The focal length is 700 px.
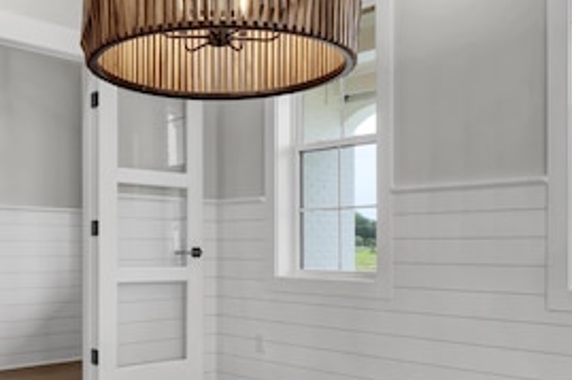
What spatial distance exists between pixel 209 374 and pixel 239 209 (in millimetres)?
1069

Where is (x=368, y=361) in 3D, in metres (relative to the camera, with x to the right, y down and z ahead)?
(0.42, 0.89, 3.63)

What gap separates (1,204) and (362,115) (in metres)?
2.85

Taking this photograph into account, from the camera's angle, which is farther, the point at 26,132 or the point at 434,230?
the point at 26,132

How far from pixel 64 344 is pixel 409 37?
3551 mm

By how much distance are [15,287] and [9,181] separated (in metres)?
0.81

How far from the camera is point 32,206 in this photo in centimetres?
529

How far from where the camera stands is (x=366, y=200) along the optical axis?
3.84 metres

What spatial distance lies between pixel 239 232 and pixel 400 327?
1.24 meters

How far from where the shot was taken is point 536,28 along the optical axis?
10.5 feet

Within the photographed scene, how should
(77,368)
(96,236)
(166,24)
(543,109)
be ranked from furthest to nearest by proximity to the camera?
1. (77,368)
2. (96,236)
3. (543,109)
4. (166,24)

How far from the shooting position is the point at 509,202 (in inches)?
126

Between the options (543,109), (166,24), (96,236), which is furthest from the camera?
(96,236)

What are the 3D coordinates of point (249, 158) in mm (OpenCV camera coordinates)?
(-232, -185, 4286)

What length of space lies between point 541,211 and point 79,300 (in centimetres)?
375

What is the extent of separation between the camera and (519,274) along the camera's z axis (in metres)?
3.16

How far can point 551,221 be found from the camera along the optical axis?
306cm

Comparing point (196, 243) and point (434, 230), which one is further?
point (196, 243)

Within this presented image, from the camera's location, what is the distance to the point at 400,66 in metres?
3.63

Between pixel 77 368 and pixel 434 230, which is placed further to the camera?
pixel 77 368

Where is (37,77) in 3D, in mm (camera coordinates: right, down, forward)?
(-1963, -881, 5407)

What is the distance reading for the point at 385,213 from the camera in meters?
3.61

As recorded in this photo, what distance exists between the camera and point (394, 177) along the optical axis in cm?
361
